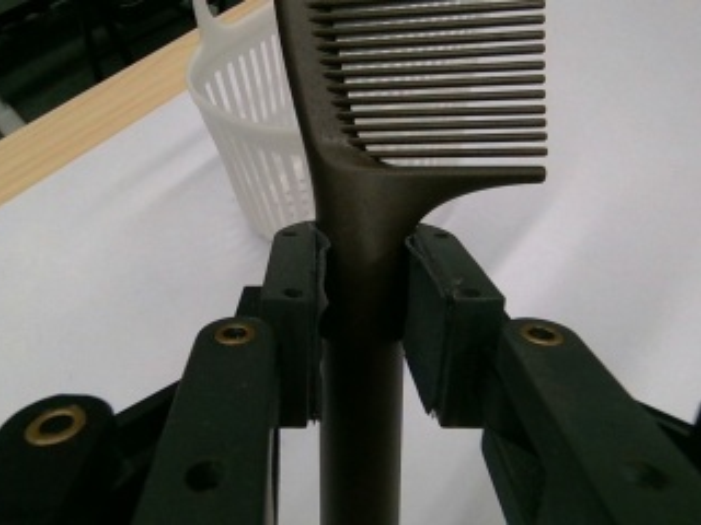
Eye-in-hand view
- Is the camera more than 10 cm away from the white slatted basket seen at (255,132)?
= yep
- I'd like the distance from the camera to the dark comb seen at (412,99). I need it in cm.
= 9.7
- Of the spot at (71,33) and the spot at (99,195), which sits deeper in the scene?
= spot at (71,33)
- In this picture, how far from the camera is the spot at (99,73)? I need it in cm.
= 129.7
